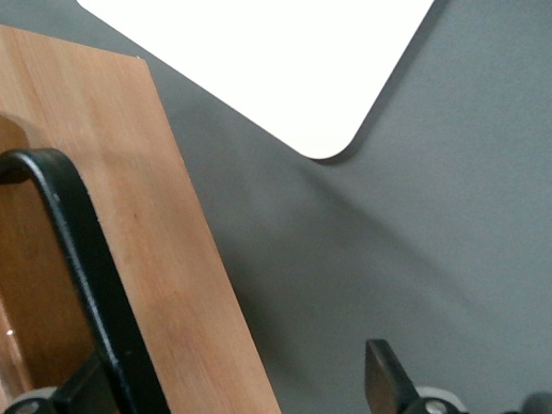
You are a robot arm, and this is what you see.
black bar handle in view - YES
